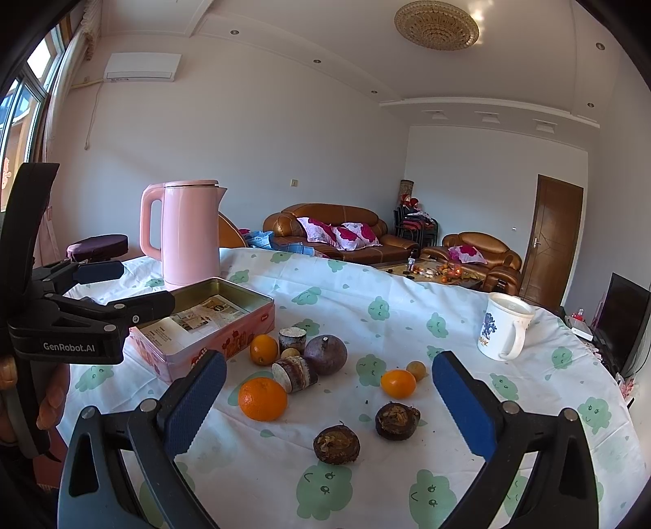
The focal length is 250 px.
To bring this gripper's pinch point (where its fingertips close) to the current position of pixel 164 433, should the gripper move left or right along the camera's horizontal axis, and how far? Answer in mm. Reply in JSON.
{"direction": "left", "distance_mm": 52}

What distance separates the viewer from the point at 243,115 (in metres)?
2.23

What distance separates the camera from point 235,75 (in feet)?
6.36

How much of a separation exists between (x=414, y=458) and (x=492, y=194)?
4.43 m

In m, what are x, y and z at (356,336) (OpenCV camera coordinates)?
(0.044, 0.089, 0.388)

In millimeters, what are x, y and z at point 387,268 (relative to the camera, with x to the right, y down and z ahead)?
(500, -102, 2081)

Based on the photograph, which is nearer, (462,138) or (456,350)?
(456,350)

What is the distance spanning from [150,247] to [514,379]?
0.74 m

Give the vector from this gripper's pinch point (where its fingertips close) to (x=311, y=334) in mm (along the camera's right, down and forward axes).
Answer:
(-27, 47, 250)

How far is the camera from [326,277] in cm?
53.7

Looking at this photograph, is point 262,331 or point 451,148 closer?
point 262,331

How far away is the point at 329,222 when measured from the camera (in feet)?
10.09

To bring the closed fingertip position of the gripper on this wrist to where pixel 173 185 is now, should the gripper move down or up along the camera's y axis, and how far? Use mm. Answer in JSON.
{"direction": "up", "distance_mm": 222}

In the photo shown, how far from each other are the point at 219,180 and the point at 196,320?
246.5cm

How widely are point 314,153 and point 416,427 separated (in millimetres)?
3377

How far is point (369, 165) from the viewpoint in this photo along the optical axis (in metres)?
3.76

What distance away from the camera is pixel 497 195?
3.28 metres

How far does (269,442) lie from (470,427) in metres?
0.18

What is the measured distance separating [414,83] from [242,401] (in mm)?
3991

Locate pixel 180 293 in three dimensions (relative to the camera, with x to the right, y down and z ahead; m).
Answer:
(-0.248, 0.022, 0.367)

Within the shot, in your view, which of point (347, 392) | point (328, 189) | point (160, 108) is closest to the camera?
point (347, 392)

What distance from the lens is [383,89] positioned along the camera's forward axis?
9.658 feet

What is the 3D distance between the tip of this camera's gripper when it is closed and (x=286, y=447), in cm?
13.1

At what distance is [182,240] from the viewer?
43.3 centimetres

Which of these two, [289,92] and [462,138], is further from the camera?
[462,138]

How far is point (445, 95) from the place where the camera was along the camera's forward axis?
2.69 m

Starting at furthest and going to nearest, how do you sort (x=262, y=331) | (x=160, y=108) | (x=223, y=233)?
(x=160, y=108) → (x=223, y=233) → (x=262, y=331)
